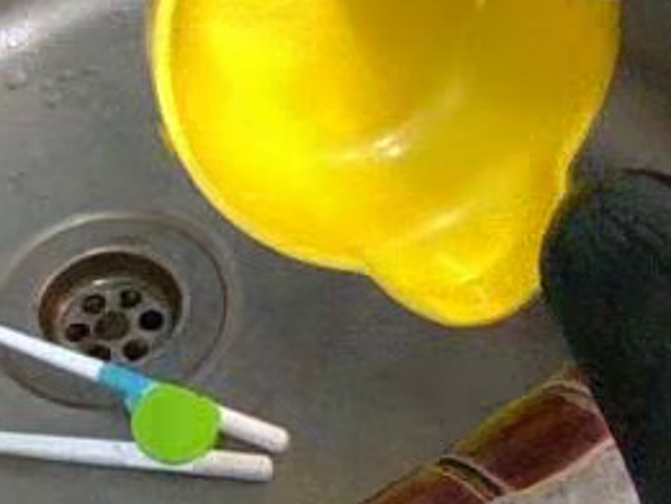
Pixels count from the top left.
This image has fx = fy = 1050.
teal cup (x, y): not visible
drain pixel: (109, 304)
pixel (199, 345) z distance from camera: 34.5 cm
